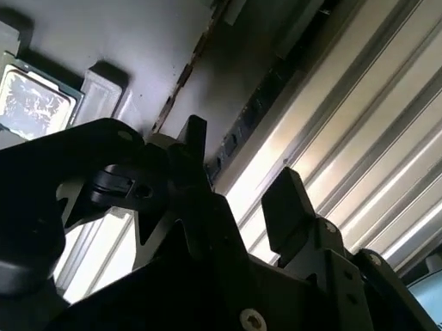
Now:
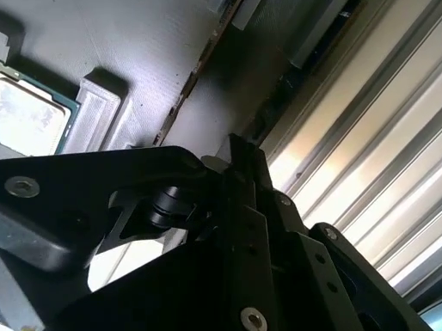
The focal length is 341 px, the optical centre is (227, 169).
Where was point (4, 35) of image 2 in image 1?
[16, 31]
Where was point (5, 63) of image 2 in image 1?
[16, 56]
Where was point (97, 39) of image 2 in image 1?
[100, 35]
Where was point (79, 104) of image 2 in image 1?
[83, 94]
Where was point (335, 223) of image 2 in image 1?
[322, 207]
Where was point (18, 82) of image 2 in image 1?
[27, 74]
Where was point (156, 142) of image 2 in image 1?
[154, 128]
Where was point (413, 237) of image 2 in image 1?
[394, 220]
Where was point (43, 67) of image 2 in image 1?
[50, 60]
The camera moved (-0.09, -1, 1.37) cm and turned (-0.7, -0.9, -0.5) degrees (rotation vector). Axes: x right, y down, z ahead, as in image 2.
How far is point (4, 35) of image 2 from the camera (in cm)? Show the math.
Same point in image 1: (16, 31)
Lens distortion: small
Without the rotation = (16, 31) rotated by (0.7, 0.9, 0.5) degrees = (24, 26)
Shift in x = 24 − 4 = 20 px
Pixels from centre = 24 − 227 = -203 px
Depth = (focal length × move right − pixels from centre × move ahead) / shift = (341 × (-0.09) − (-203) × 1.37) / 20 = (-30.69 − (-278.11)) / 20 = 247.42 / 20 = 12.4 cm
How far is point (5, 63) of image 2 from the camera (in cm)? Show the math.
Same point in image 1: (16, 56)
Lens distortion: small
Without the rotation = (16, 56) rotated by (0.7, 0.9, 0.5) degrees = (23, 51)
Shift in x = 23 − 5 = 18 px
Pixels from centre = 23 − 227 = -204 px
Depth = (focal length × move right − pixels from centre × move ahead) / shift = (341 × (-0.09) − (-204) × 1.37) / 18 = (-30.69 − (-279.48)) / 18 = 248.79 / 18 = 13.8 cm
